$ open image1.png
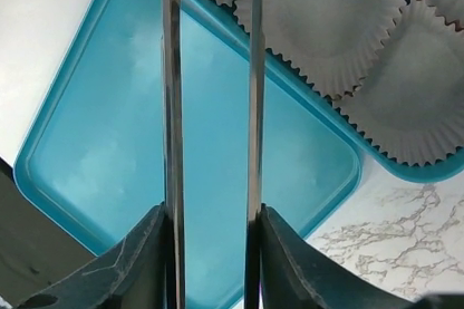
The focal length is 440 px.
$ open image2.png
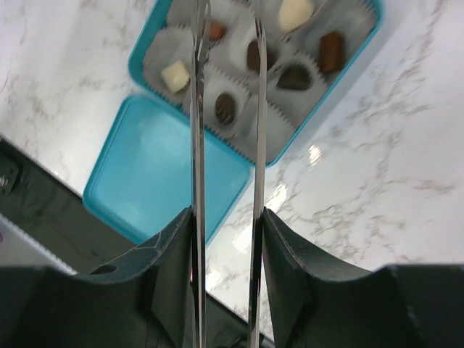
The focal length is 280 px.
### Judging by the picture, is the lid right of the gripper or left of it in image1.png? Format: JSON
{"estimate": "left"}

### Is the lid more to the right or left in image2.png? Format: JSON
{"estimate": "left"}

